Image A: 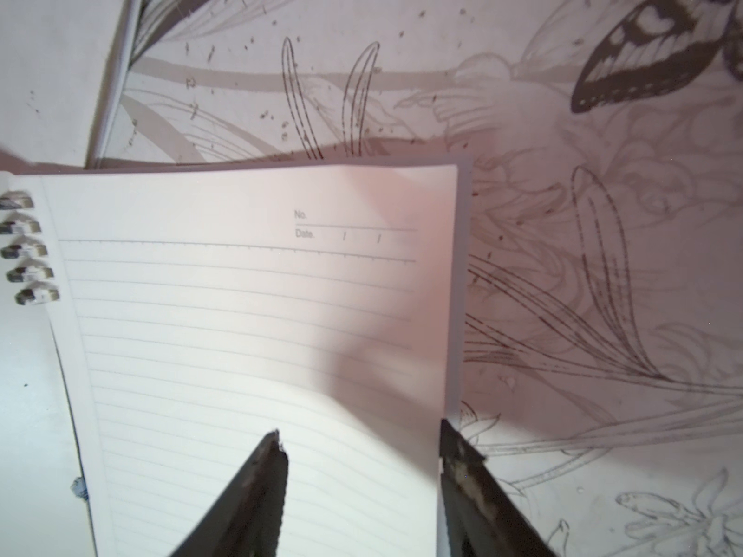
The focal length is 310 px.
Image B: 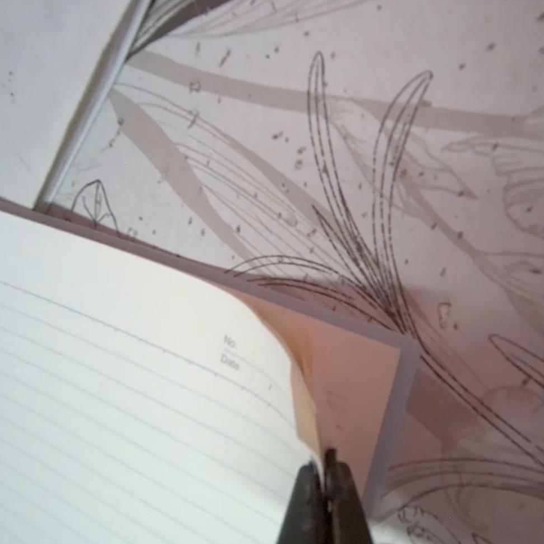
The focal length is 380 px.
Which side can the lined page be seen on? left
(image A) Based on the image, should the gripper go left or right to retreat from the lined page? right
